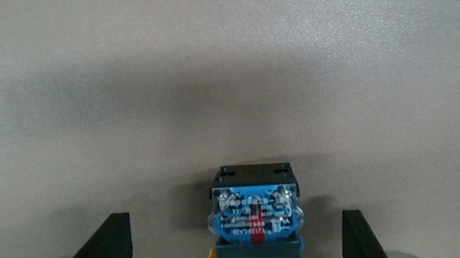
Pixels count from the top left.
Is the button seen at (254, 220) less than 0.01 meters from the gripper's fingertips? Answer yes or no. No
